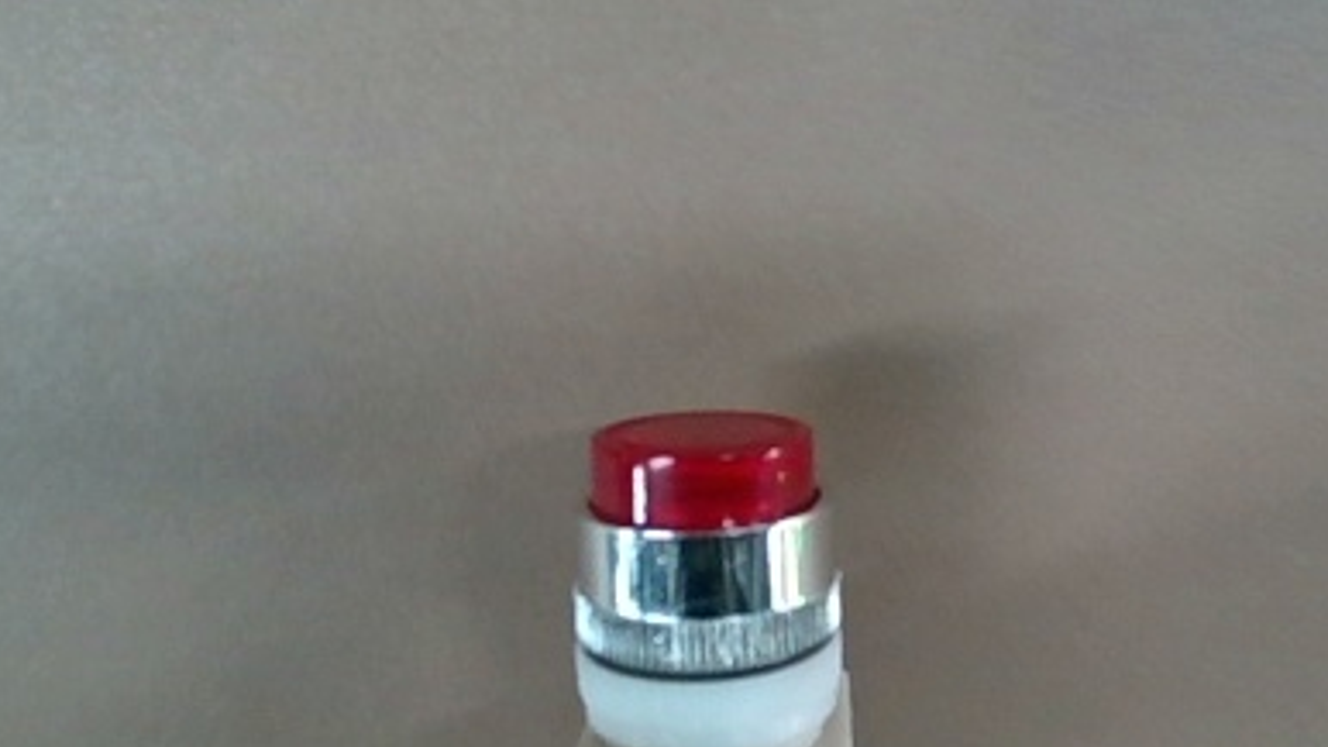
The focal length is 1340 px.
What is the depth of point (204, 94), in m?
0.161
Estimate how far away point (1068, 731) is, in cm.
18.0
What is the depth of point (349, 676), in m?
0.178
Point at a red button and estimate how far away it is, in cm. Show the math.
Position in the image: (679, 469)
Opposite edges: (593, 469), (813, 469)
Size in pixels = 813 − 593 = 220 px
Actual size ≈ 2.3 cm
Distance = focal length × actual size ÷ size in pixels = 1340 × 2.3 ÷ 220 = 14.0 cm
